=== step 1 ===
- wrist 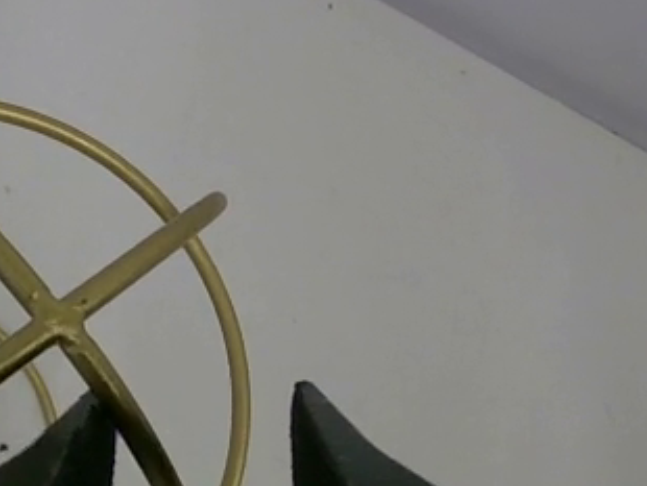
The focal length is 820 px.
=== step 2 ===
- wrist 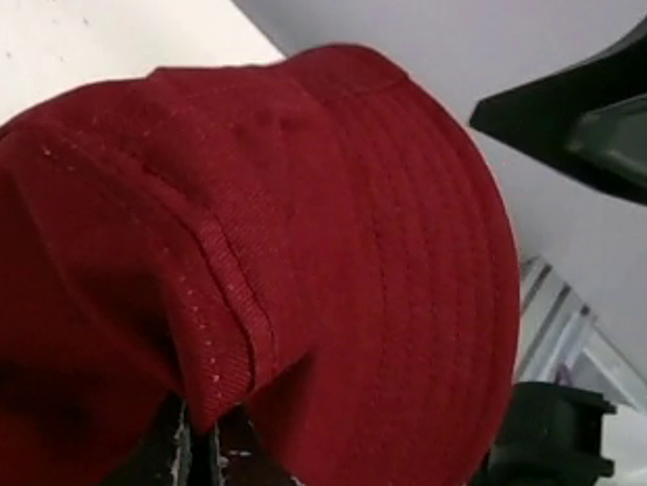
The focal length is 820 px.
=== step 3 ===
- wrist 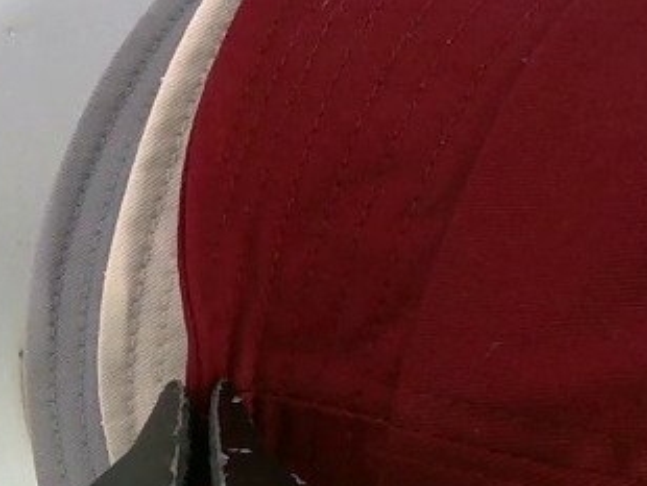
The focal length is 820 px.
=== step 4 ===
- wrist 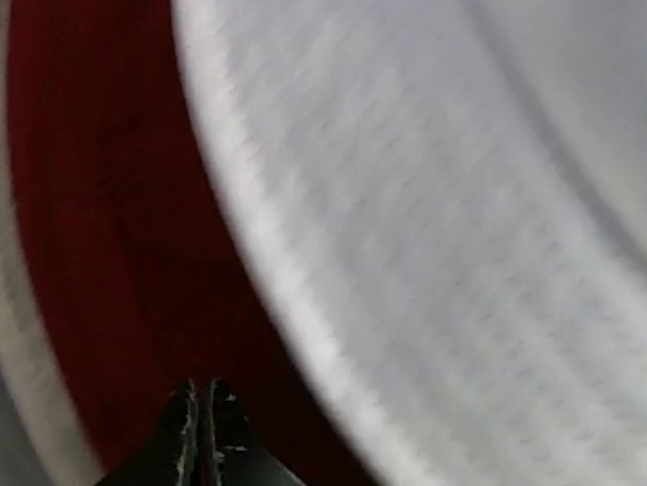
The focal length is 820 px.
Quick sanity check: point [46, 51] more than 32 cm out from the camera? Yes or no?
no
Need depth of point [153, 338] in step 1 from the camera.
about 39.5 cm
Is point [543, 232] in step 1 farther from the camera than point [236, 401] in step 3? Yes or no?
yes
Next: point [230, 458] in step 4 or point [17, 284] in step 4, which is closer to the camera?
point [230, 458] in step 4
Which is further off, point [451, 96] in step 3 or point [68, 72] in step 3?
point [68, 72] in step 3
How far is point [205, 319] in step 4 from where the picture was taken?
about 16.4 cm
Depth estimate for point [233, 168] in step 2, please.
about 14.5 cm
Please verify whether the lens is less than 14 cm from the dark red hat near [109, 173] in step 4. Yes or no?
no
